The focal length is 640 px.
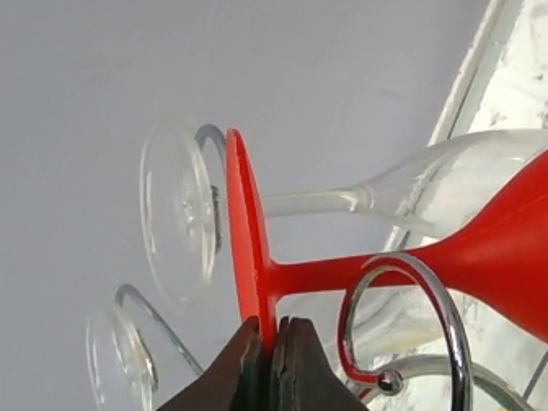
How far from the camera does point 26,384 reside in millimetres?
546

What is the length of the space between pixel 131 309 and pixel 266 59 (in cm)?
24.1

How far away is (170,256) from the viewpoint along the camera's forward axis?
0.54 m

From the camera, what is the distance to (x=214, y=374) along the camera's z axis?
104mm

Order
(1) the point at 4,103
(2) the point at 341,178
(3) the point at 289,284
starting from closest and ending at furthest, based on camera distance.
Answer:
1. (3) the point at 289,284
2. (1) the point at 4,103
3. (2) the point at 341,178

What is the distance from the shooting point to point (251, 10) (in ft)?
1.56

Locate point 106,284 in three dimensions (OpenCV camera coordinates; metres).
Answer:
(-0.138, 0.066, 0.535)

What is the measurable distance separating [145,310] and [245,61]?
9.00 inches

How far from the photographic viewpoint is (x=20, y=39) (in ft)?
1.37

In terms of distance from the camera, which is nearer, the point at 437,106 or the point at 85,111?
the point at 85,111

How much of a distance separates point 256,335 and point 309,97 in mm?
420

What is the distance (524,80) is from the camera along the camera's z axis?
510 mm

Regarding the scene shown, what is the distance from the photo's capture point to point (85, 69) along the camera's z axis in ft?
1.46

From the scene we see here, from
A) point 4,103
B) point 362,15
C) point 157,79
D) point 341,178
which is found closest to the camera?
point 4,103

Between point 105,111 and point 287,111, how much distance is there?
0.479 feet

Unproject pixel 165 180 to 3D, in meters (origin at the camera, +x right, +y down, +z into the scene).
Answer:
(-0.085, -0.019, 0.510)

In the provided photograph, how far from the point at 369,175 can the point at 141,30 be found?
0.25 meters

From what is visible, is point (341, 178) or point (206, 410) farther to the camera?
point (341, 178)

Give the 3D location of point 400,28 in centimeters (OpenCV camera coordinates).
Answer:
(10.5, -14.6, 53.6)

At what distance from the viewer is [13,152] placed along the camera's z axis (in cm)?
44.9

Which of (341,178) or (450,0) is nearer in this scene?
(450,0)

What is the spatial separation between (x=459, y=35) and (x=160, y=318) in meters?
0.36

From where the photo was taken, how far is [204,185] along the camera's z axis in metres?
0.52
